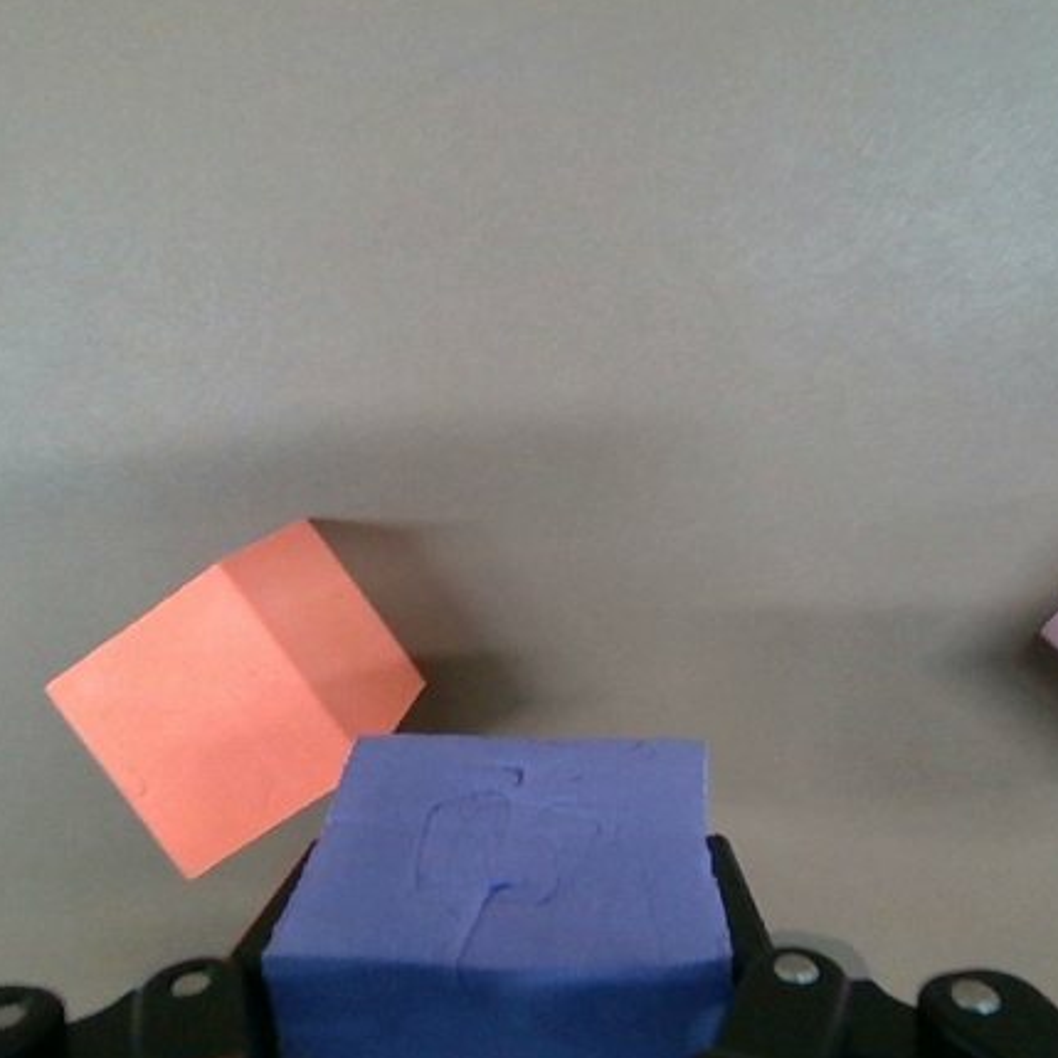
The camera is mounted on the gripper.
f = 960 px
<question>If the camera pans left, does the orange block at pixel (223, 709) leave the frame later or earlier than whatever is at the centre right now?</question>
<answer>later</answer>
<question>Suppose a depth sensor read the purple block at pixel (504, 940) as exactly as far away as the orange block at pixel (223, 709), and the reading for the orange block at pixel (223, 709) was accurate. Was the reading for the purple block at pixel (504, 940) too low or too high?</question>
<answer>too high</answer>
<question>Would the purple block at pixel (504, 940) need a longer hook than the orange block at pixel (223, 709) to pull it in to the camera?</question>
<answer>no</answer>
